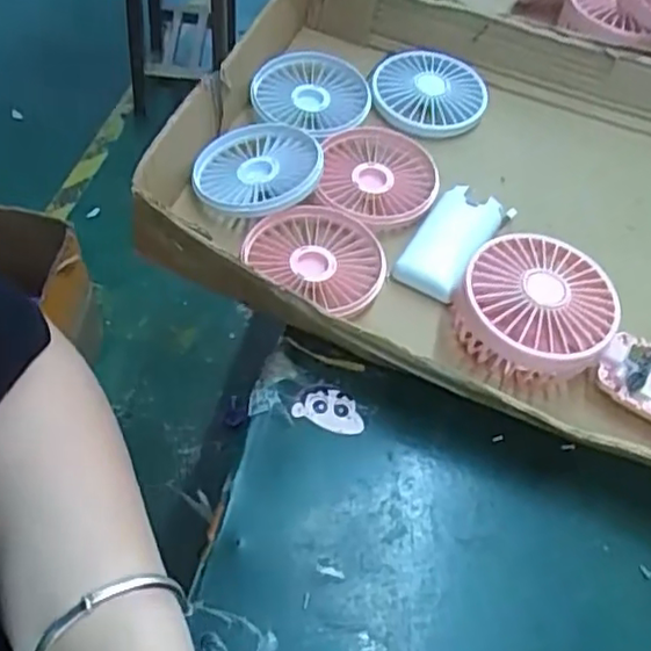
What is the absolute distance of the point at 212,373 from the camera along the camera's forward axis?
1.230 metres

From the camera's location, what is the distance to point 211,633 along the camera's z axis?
1.074 ft

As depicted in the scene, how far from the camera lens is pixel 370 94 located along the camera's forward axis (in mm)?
524

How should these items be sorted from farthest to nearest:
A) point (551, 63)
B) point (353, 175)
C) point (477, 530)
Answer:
point (551, 63), point (353, 175), point (477, 530)

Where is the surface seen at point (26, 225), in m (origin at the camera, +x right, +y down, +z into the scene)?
(-0.406, -0.135, 0.951)

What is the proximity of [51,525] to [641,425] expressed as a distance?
12.58 inches

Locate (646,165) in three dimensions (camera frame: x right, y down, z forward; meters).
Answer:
(0.235, -0.117, 0.533)

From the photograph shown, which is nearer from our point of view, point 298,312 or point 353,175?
point 298,312

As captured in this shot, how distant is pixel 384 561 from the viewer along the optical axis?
1.169 feet

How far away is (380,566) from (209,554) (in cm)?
8.4

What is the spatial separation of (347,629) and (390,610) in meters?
0.023

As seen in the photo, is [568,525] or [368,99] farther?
[368,99]

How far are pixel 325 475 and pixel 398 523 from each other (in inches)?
1.77

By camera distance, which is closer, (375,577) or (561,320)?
(375,577)

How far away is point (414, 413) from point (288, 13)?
1.152 ft

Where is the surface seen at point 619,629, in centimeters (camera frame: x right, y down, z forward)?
(14.0, 14.5, 34.7)

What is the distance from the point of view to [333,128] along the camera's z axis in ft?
1.650

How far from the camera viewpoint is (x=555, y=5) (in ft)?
2.114

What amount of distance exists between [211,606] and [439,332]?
0.206 meters

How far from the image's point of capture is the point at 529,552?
367 mm

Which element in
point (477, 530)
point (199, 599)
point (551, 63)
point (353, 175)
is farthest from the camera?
point (551, 63)

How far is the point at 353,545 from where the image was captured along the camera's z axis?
35.7cm

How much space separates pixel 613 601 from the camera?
0.355 metres
